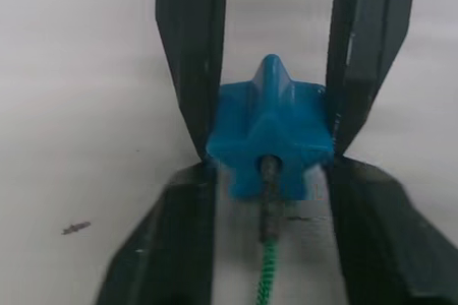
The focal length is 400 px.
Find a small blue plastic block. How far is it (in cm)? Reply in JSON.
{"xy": [271, 115], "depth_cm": 8.9}
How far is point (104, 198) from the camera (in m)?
0.11
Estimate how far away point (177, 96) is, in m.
0.10
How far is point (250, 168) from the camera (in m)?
0.10
